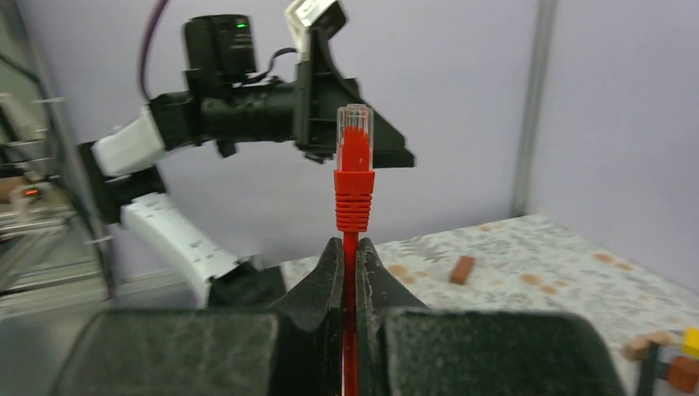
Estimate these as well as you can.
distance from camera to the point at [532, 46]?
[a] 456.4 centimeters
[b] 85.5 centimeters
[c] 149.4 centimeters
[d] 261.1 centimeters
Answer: b
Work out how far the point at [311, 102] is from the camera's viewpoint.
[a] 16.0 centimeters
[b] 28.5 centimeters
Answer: b
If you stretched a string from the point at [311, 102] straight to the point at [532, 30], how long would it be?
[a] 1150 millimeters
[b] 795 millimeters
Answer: b
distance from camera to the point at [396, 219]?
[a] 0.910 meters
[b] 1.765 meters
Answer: a
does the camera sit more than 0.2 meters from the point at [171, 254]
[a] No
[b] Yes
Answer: b
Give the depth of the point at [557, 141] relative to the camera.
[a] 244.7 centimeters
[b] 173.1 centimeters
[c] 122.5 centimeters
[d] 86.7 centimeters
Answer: d
